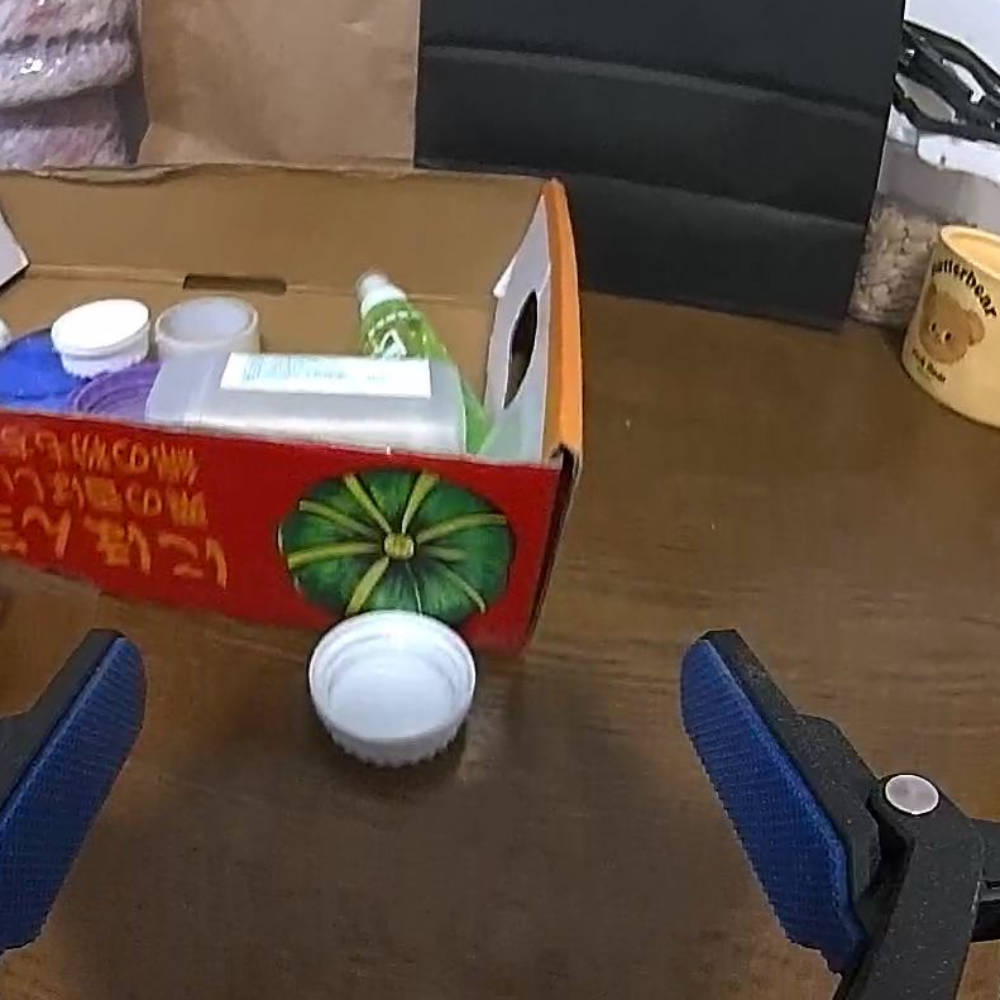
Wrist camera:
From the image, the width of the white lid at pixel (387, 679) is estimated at 0.039 m.
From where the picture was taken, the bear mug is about 0.293 m away.
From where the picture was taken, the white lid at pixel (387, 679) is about 0.183 m away.
